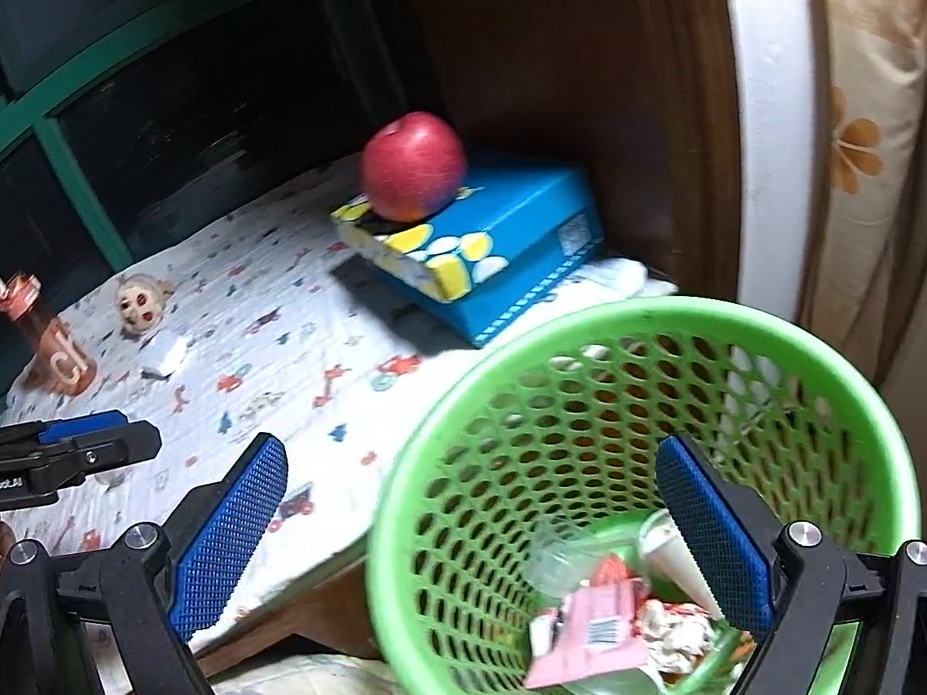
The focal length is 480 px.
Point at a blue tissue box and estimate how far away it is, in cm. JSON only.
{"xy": [523, 224], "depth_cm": 34.5}
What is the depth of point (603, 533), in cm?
39.2
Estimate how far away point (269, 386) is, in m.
0.426
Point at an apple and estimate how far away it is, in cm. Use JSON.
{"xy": [415, 158], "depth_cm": 34.7}
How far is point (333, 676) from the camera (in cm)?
30.9
